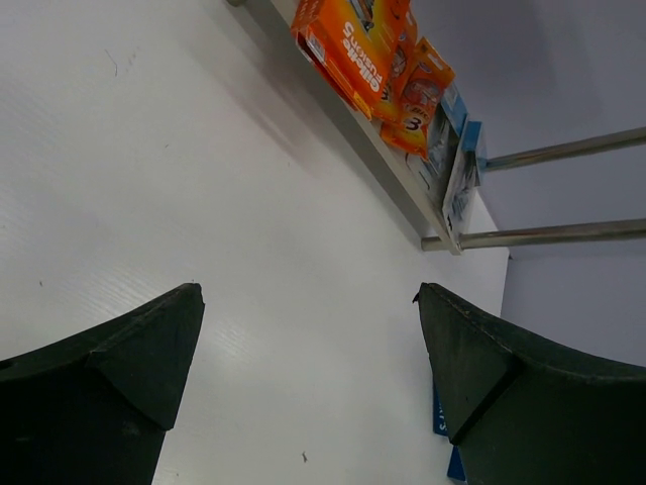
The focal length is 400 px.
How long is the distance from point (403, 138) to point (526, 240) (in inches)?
9.49

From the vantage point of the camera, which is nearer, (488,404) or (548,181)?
(488,404)

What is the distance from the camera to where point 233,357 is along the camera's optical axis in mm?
369

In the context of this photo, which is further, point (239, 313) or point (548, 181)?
point (548, 181)

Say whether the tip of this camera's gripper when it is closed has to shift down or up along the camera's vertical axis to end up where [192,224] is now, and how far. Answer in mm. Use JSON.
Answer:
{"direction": "up", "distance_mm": 37}

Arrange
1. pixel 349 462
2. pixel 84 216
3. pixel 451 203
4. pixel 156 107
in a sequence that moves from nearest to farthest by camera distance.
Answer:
pixel 84 216
pixel 156 107
pixel 349 462
pixel 451 203

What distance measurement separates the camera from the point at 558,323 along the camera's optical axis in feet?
2.945

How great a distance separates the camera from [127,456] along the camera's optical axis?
9.4cm

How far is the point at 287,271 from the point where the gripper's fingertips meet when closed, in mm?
281

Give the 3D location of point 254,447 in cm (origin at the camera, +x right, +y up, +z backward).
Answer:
(-6.9, -19.3, -38.0)

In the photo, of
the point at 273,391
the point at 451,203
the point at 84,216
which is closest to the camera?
the point at 84,216

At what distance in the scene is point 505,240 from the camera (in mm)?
575

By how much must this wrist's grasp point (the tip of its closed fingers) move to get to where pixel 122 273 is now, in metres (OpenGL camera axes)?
(-0.149, -0.003, -0.149)

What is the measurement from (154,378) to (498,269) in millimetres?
960

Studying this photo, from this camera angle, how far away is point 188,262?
340mm

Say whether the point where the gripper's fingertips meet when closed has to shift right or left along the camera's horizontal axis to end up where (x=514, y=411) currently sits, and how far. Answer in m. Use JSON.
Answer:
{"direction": "right", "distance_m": 0.043}

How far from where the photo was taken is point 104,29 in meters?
0.299

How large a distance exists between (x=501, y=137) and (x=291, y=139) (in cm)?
49.0

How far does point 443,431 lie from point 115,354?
675mm

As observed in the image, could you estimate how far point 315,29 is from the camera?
32.3 cm

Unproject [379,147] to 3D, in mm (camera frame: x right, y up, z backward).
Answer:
(65, 123, -481)

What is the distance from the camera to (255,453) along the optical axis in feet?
1.250

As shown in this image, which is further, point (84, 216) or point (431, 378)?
point (431, 378)

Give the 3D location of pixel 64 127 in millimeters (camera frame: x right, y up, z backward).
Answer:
(-184, 84, -274)

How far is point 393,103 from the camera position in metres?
0.460

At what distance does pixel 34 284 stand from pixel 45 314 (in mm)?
21

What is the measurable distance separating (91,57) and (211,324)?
0.231 metres
